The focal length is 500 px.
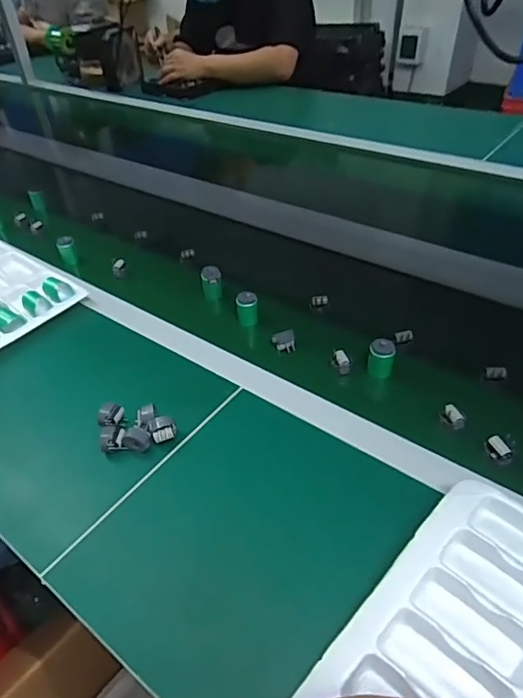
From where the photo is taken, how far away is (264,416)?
1.854ft

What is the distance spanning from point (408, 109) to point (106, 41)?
0.876 m

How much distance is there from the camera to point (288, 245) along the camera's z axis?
0.995 metres

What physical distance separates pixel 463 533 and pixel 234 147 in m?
1.555

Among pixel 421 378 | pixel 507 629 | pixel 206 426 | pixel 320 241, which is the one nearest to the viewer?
pixel 507 629

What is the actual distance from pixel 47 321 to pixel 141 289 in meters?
0.174

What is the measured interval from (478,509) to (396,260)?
525 mm

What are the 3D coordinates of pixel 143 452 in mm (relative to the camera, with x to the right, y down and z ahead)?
(-129, 114, 527)

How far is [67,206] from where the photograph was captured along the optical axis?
2.055 meters

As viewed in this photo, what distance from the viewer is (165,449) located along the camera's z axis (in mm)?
533

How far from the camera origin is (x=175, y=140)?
1.780m

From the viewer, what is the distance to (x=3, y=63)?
204.9 cm

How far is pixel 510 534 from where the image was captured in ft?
1.431

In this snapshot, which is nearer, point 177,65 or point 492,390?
point 492,390

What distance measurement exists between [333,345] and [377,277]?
0.763 feet

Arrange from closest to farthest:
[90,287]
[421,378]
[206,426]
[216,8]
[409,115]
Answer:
1. [206,426]
2. [421,378]
3. [90,287]
4. [409,115]
5. [216,8]

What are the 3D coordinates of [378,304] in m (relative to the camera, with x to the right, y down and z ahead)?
(0.208, -0.078, 0.920)

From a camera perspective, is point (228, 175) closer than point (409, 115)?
No

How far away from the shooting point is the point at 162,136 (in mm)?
1777

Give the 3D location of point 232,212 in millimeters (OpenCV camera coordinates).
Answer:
(-62, -281, 1068)

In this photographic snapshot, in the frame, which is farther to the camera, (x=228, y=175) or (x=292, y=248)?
(x=228, y=175)

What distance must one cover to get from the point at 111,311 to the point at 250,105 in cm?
108.1

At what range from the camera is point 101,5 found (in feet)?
6.928
